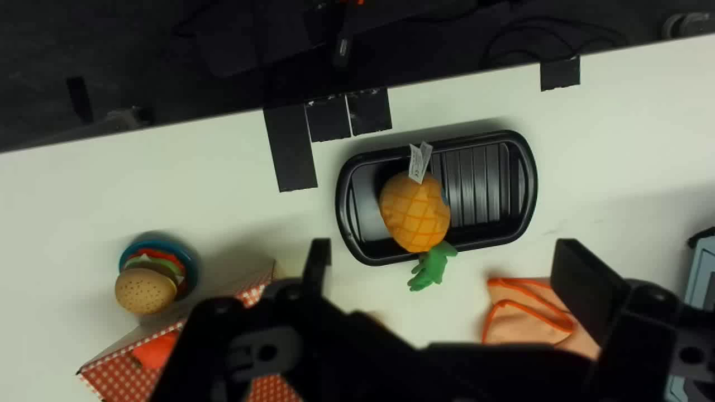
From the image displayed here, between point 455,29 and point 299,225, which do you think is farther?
point 455,29

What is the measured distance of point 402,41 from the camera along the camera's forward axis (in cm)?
124.9

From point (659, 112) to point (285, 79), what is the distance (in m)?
0.99

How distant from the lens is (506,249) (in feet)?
1.93

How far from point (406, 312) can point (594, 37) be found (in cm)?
117.1

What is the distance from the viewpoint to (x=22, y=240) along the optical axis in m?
0.53

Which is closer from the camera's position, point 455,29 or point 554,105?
point 554,105

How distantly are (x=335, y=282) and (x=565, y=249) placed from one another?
45.9 centimetres

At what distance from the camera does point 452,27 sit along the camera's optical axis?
1.25 metres

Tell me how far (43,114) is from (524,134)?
4.597 ft

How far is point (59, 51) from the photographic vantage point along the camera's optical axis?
1.20 m

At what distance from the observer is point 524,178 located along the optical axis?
519 mm

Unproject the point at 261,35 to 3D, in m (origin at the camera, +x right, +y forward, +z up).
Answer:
(-0.119, 0.499, 0.204)

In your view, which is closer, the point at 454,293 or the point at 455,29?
the point at 454,293

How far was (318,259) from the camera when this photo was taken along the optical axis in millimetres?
138

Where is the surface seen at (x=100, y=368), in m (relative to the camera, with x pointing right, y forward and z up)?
(-0.321, 0.510, -0.206)

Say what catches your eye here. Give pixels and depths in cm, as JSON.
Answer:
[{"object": "toy burger", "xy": [148, 282], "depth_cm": 49.5}]

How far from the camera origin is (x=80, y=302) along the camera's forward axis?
566 mm
